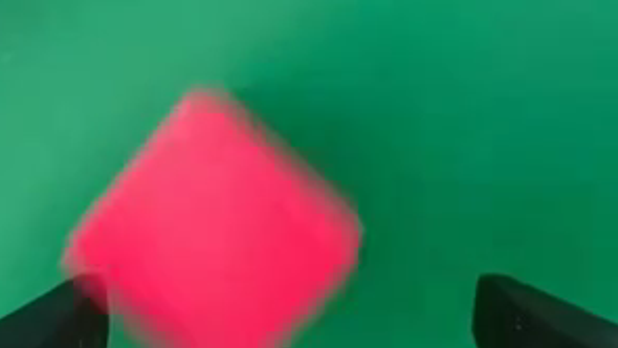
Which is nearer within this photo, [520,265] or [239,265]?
[239,265]

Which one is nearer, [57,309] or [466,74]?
[57,309]

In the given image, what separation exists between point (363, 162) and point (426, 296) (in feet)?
0.087

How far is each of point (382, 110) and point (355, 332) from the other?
0.040m

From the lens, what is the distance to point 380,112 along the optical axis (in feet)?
0.394

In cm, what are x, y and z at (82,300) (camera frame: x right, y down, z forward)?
(-3.1, 1.8, 9.1)

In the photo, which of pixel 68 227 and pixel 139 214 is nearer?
pixel 139 214

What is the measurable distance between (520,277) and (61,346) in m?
0.080

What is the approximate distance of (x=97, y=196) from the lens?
0.121 metres

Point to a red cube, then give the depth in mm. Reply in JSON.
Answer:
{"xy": [214, 242], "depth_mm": 95}

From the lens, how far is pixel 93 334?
9.3 centimetres

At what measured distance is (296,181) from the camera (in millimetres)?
95

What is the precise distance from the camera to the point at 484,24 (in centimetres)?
11.9

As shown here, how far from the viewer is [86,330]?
0.090m

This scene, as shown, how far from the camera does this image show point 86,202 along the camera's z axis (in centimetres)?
12.1

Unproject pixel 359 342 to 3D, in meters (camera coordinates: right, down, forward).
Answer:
(0.009, 0.031, 0.124)

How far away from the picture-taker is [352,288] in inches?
4.86
